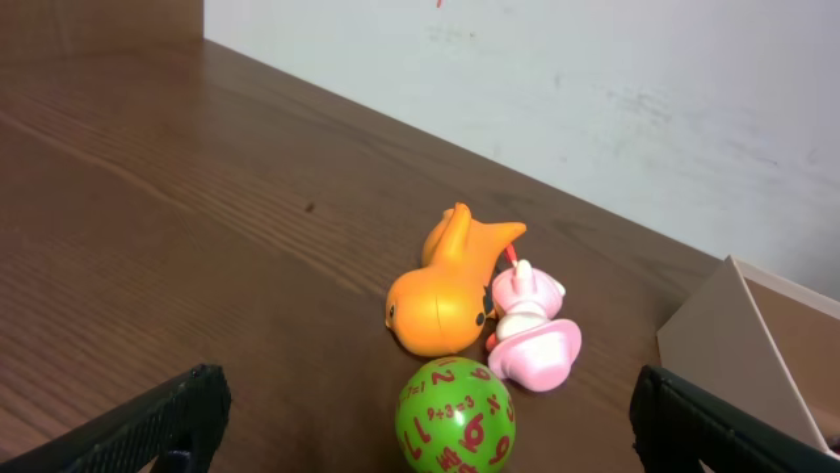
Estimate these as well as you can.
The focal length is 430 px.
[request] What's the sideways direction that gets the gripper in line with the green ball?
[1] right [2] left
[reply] 1
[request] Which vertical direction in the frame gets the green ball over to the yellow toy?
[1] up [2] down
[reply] 1
